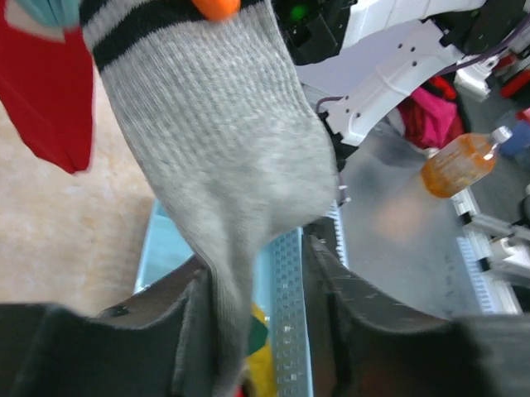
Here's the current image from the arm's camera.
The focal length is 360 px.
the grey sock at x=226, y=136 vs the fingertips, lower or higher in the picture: Higher
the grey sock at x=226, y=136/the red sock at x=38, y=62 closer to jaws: The grey sock
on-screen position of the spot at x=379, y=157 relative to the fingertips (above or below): Above
